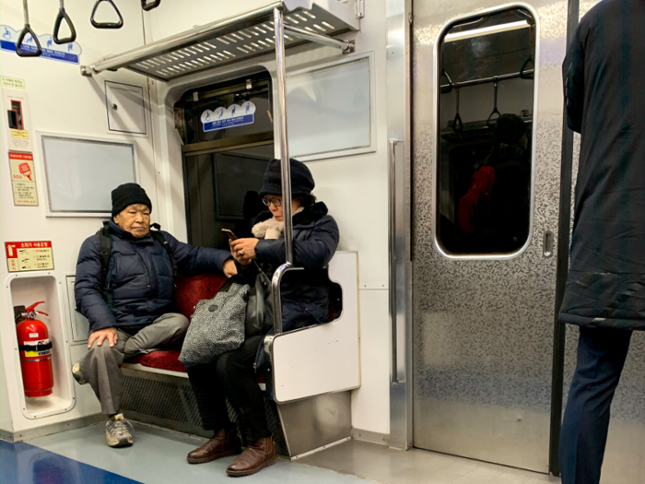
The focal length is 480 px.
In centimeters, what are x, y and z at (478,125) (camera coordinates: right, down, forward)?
(77, -57, 235)

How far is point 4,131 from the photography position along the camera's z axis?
290 cm

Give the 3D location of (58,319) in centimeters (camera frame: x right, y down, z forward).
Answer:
(-173, 51, 314)

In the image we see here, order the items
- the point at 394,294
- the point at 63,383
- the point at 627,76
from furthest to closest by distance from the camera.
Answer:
the point at 63,383
the point at 394,294
the point at 627,76

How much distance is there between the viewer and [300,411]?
8.36ft

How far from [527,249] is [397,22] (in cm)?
134

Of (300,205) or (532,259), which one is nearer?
(532,259)

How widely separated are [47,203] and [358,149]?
2.04m

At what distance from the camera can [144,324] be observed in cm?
306

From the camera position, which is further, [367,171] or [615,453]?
[367,171]

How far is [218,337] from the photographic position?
7.81ft

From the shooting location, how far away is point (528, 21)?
7.23 ft

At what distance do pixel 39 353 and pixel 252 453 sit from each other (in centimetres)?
159

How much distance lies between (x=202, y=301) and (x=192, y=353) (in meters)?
0.32

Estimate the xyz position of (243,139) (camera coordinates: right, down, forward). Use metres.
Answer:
(-0.57, -0.74, 3.46)

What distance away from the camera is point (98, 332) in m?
2.87

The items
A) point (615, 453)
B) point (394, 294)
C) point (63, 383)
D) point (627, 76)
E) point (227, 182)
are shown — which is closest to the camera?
point (627, 76)

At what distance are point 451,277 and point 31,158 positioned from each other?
265cm

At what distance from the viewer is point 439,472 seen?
2322 mm

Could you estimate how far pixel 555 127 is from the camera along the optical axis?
7.08 feet

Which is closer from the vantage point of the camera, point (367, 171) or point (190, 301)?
point (367, 171)

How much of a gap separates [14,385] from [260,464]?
5.50 ft

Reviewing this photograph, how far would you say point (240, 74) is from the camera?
3303 mm
